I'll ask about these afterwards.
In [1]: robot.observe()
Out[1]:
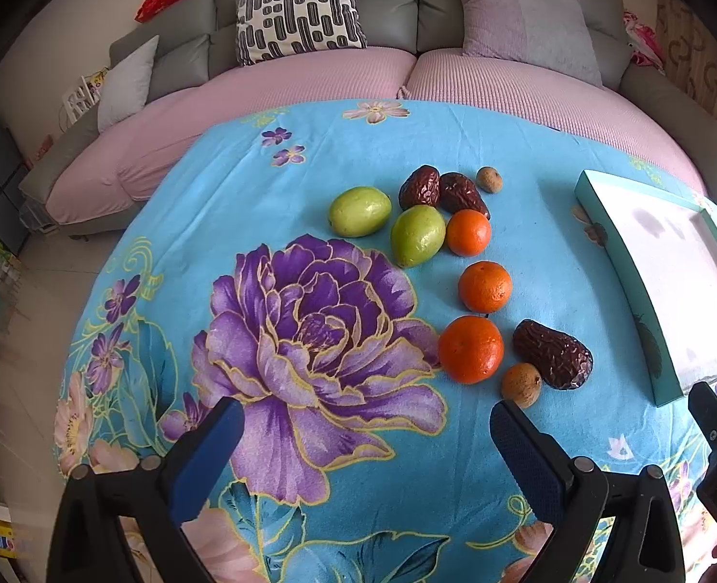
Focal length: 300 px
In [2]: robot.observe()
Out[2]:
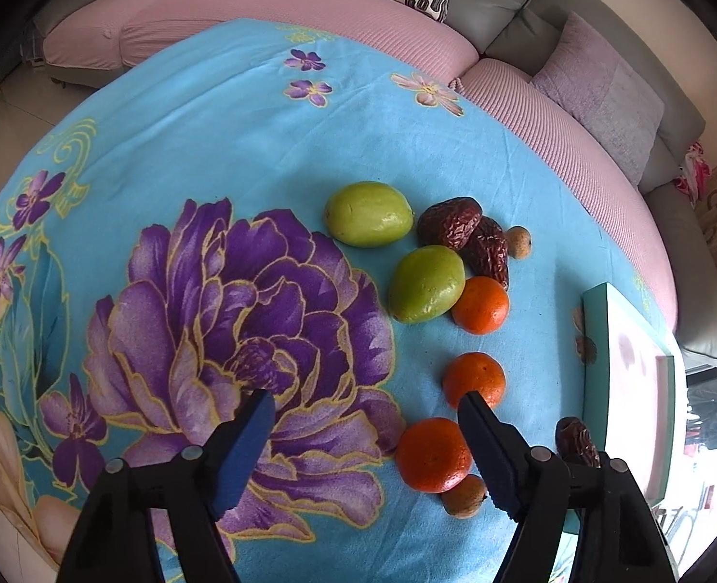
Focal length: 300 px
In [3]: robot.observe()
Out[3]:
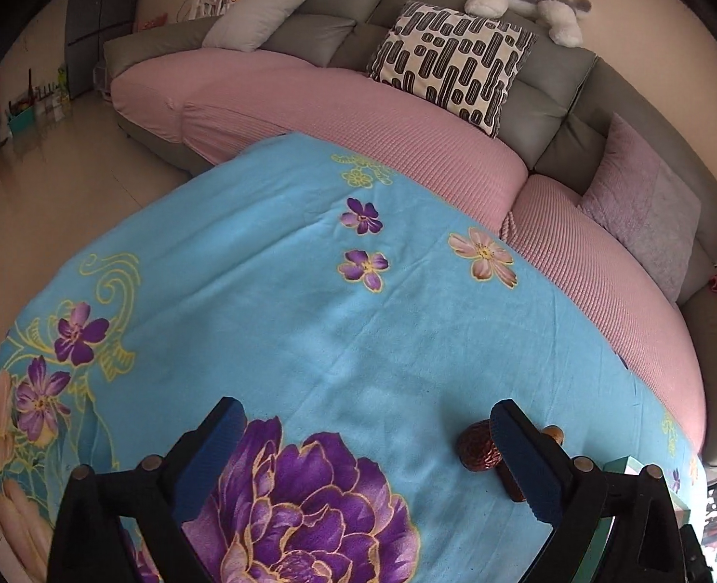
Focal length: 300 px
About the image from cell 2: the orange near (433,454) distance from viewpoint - 4.5 inches.
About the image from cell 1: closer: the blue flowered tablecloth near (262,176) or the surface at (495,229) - The surface at (495,229).
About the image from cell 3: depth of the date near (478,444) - 6.1 inches.
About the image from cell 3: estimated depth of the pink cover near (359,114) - 18.6 inches.
